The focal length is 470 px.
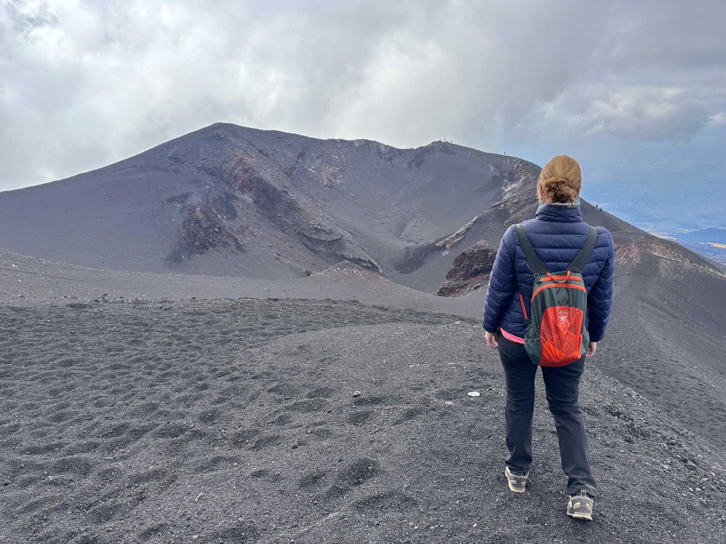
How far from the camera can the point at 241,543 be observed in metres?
2.73

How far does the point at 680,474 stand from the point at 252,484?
3145 millimetres

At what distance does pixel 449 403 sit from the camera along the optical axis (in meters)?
4.36

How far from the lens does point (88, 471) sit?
382 cm

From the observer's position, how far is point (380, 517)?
279 cm

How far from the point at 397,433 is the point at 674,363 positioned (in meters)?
8.58

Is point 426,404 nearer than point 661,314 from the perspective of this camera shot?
Yes

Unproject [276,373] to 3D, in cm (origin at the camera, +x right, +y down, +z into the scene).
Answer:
(-112, 132, 609)

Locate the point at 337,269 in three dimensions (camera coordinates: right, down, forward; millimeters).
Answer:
(-998, -82, 18297)

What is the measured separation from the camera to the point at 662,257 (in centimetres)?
1964

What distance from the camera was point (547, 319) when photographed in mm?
2551

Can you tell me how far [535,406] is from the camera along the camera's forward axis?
14.7 ft

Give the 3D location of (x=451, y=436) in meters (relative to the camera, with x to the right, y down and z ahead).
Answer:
(0.69, 1.28, 3.68)

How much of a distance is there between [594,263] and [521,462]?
1.30 m

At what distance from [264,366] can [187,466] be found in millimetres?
2627

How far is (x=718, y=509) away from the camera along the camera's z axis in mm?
3115

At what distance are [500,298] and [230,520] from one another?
7.02ft

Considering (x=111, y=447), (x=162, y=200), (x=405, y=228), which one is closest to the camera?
(x=111, y=447)

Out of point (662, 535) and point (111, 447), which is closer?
point (662, 535)

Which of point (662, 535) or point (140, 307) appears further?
point (140, 307)

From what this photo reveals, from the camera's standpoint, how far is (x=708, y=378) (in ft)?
31.3

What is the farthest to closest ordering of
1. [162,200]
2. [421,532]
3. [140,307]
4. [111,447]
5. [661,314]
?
[162,200] → [661,314] → [140,307] → [111,447] → [421,532]

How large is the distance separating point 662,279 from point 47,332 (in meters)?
19.3
